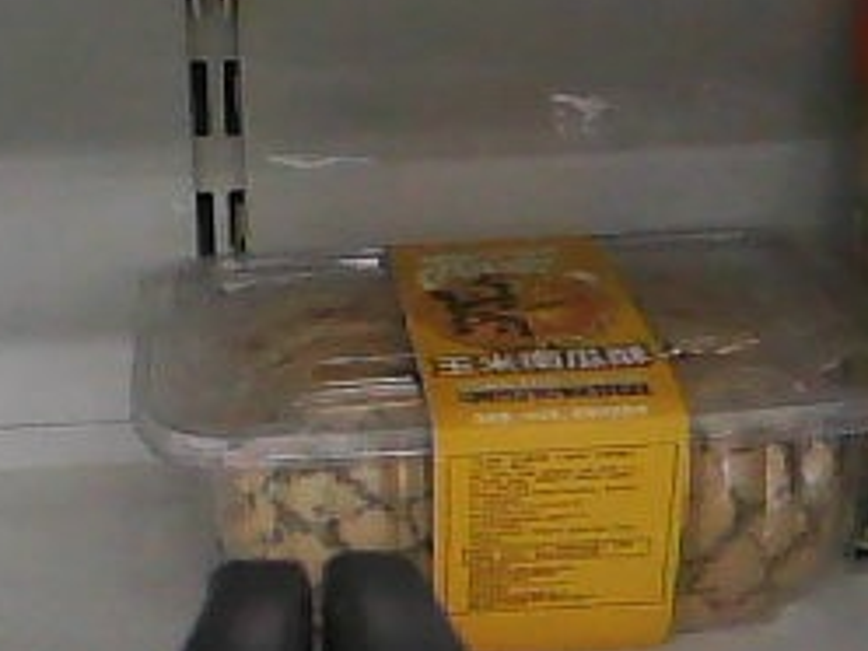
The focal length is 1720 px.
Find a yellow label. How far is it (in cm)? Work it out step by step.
Location: (558, 404)
Edges: (435, 456), (685, 423)
Apparent size = sqrt((685 - 435)^2 + (456 - 423)^2) = 252 px
Physical size ≈ 7.1 cm
Depth = focal length * physical size / apparent size = 1720 * 7.1 / 252 = 48.5 cm
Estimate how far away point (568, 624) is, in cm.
52.6
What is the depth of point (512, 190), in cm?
63.4
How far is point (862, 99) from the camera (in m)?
0.594
